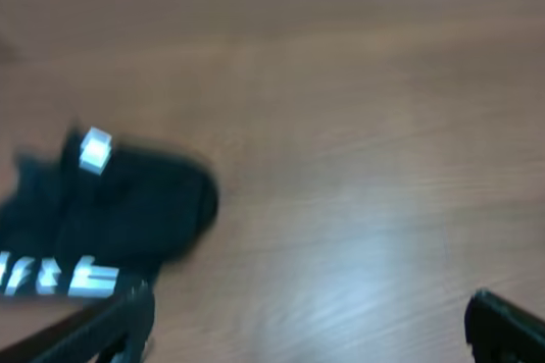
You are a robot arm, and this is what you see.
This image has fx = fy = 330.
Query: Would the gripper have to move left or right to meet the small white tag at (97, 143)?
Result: left
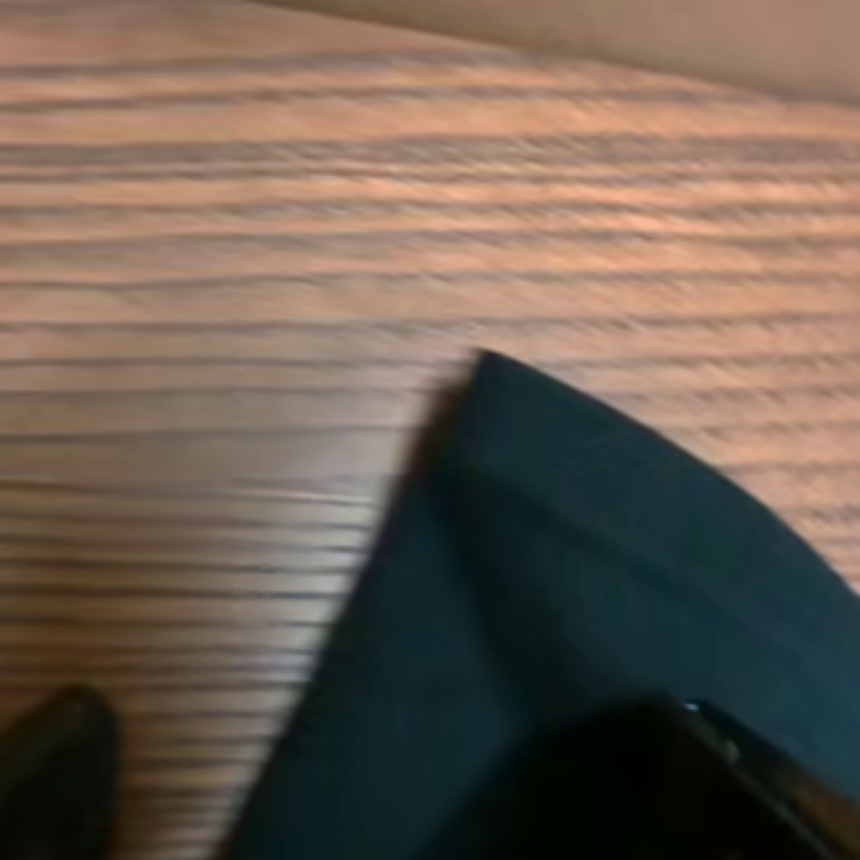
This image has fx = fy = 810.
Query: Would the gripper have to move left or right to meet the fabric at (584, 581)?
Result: right
